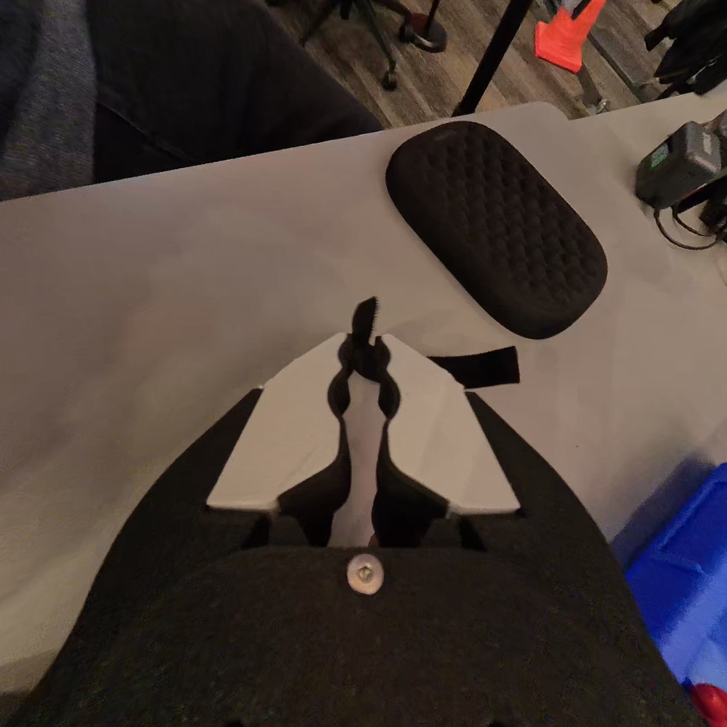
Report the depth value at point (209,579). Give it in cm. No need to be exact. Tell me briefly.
5 centimetres, roughly.
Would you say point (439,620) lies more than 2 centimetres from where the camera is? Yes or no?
yes
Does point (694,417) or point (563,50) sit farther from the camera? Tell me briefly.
Point (563,50) is more distant.
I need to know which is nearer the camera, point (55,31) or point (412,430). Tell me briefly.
That would be point (412,430).
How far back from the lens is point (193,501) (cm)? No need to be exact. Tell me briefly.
Around 6 centimetres.
